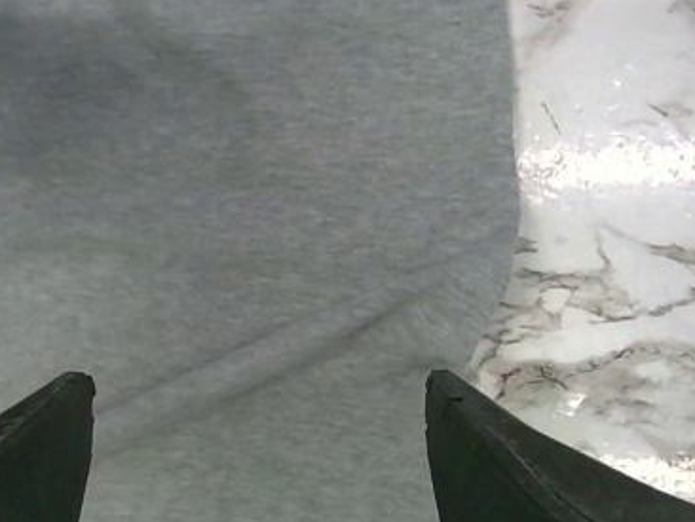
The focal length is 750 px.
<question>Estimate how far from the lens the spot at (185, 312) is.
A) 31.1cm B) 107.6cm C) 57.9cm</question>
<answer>A) 31.1cm</answer>
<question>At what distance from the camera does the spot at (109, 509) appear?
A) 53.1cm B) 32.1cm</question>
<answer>B) 32.1cm</answer>
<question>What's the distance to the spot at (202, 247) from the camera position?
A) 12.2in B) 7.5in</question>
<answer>A) 12.2in</answer>
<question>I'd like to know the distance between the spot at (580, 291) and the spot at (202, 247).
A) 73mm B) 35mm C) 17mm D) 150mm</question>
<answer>D) 150mm</answer>
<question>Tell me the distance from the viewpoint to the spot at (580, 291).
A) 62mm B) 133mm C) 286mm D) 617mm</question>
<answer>C) 286mm</answer>
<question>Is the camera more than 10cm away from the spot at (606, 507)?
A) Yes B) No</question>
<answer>B) No</answer>
